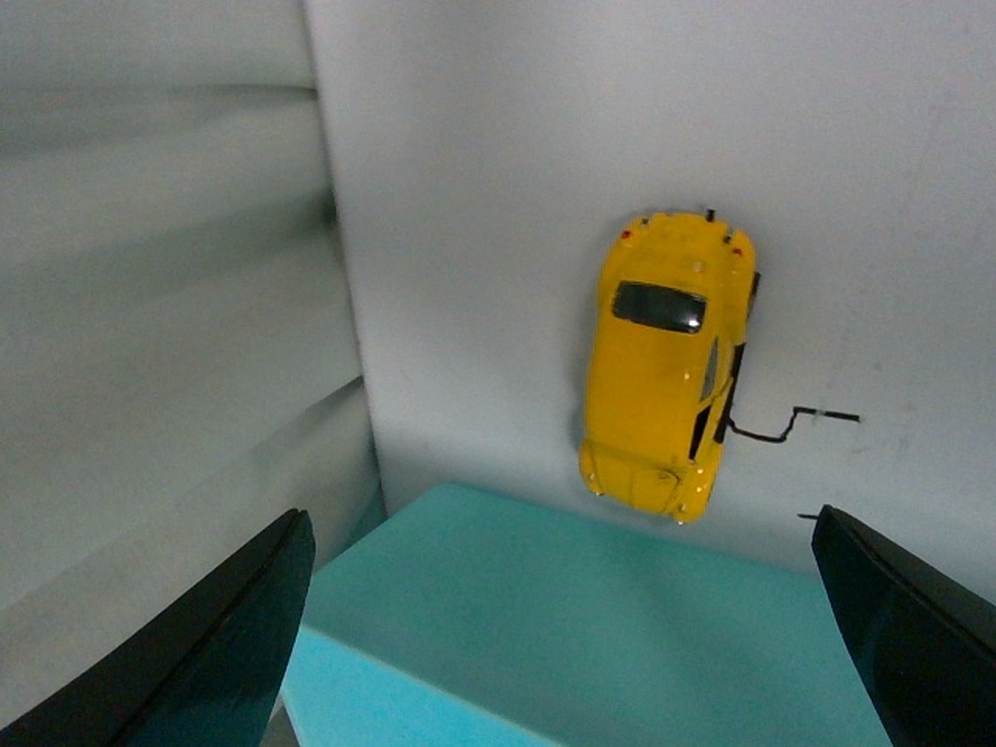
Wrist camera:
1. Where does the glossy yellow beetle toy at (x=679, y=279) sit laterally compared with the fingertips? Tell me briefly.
Should be 43 mm right.
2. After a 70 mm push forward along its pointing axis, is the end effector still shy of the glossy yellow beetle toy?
Yes.
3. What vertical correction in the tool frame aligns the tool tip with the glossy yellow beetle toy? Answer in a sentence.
You need 6 mm up.
